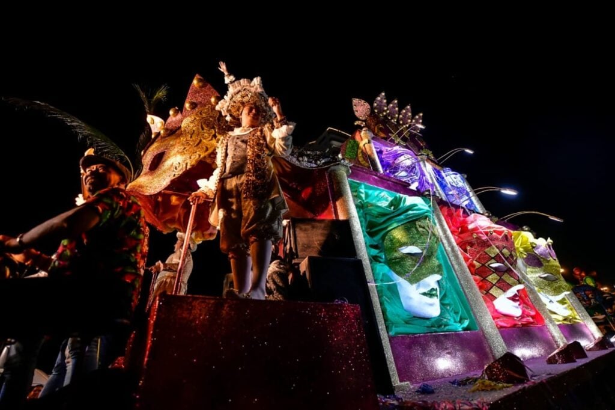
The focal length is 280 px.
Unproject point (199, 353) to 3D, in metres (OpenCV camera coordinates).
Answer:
(-0.54, 0.73, 1.38)

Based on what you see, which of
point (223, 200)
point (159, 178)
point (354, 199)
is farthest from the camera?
point (354, 199)

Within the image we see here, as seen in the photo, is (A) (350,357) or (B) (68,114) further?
(B) (68,114)

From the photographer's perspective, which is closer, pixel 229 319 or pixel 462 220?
pixel 229 319

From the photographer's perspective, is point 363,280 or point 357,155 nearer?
point 363,280

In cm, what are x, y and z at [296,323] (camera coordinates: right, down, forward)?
(-6, 71, 167)

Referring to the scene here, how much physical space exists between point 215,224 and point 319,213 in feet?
7.34

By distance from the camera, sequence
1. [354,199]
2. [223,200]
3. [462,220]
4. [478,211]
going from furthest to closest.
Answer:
[478,211] → [462,220] → [354,199] → [223,200]

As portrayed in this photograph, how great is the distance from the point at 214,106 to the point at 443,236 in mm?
4763

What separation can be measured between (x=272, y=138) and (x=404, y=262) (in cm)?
294

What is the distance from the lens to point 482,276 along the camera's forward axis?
5.77 meters

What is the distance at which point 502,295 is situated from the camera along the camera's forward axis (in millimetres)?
5652

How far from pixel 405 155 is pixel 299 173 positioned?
436cm

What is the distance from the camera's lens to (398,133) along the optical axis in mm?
9656

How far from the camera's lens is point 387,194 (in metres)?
5.93

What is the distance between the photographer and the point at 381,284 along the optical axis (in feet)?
13.4

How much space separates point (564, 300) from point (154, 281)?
406 inches

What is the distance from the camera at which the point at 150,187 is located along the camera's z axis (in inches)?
159

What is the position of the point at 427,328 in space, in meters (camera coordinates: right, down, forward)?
(1.83, 1.88, 4.26)

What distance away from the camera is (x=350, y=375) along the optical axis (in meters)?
1.65

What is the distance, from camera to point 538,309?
6.06 meters

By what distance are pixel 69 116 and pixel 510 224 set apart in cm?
1046

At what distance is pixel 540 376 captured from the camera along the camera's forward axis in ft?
8.91
